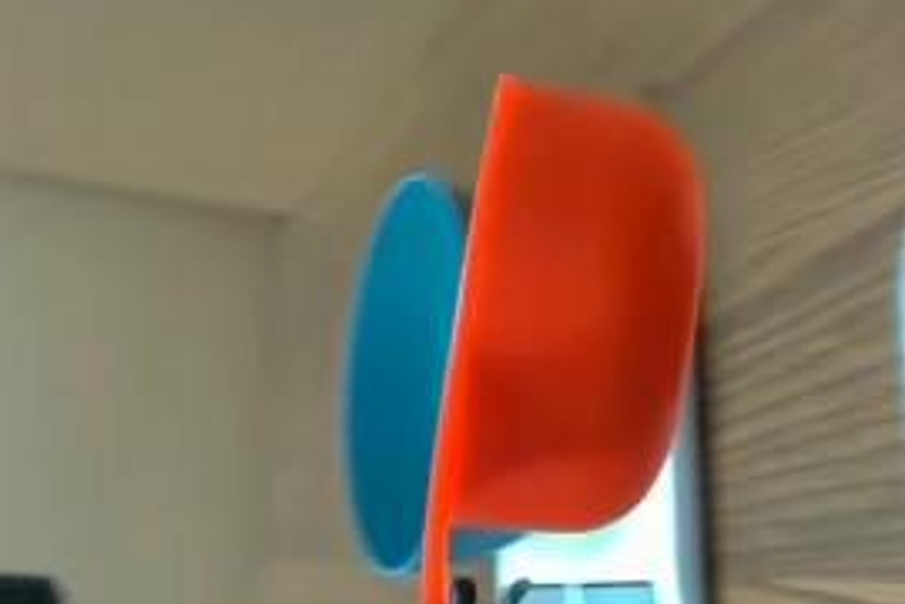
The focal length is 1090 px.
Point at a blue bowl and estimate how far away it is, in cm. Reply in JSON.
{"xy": [400, 333], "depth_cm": 53.3}
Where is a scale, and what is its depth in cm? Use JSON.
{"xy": [618, 602], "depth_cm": 43.0}
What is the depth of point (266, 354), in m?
1.223
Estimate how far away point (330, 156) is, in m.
1.034
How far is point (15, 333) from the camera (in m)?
1.110
